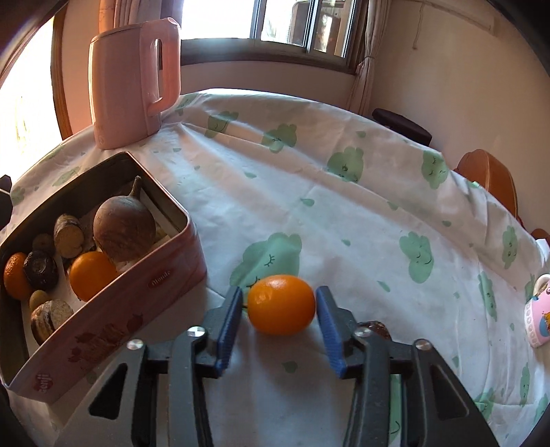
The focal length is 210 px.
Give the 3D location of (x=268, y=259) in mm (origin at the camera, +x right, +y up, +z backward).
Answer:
(-6, -16, -150)

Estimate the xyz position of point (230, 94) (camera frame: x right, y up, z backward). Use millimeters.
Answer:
(-75, 228, -276)

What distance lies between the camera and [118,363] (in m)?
0.050

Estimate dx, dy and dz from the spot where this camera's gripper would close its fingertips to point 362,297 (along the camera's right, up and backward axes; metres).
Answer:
(0.059, -0.006, -0.008)

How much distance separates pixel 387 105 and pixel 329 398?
2457 millimetres

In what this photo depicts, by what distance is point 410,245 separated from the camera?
179mm

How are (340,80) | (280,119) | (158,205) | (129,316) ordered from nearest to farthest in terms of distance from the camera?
1. (129,316)
2. (158,205)
3. (280,119)
4. (340,80)

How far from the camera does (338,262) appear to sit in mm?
153

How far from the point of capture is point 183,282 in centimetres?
11.9

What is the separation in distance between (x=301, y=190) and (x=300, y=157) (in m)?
0.051

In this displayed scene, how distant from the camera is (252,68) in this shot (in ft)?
3.199

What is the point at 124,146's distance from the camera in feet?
0.838

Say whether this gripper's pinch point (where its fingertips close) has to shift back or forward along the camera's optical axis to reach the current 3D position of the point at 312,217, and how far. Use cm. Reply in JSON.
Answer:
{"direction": "forward", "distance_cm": 5.5}

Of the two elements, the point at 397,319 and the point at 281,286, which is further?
the point at 397,319

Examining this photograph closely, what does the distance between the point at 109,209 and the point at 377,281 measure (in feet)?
0.648

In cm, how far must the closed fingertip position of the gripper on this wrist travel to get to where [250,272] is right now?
2.6

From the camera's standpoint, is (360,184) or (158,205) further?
(360,184)

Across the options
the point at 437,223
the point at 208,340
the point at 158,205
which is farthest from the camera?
the point at 437,223

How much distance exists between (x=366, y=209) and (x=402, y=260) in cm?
6.6

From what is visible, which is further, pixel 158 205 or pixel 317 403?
pixel 158 205

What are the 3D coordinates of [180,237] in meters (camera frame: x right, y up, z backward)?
(-0.049, 0.000, -0.101)

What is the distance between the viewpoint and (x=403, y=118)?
1520 millimetres

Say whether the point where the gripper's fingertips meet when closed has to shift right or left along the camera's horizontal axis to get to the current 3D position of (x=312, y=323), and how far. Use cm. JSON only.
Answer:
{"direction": "right", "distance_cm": 2.1}

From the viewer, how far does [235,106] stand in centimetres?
27.0

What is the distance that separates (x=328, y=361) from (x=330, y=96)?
1996mm

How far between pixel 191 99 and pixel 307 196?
28.2 centimetres

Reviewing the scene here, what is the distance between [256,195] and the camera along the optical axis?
7.39 inches
